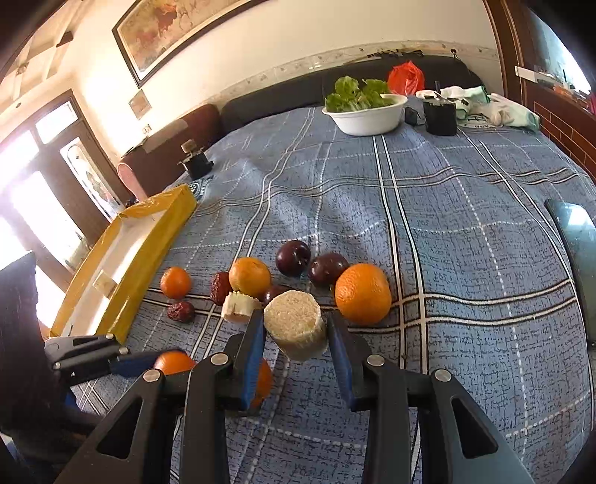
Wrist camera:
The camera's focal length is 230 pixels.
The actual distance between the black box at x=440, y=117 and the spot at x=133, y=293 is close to 49 cm.
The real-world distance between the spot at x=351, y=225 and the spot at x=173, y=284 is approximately 18 cm.
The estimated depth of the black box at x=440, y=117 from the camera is 25 cm.
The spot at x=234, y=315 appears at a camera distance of 15 cm.
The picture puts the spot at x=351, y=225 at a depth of 20 cm.
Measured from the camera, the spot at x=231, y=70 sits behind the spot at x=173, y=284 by 111 cm.
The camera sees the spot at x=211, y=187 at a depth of 38 cm.
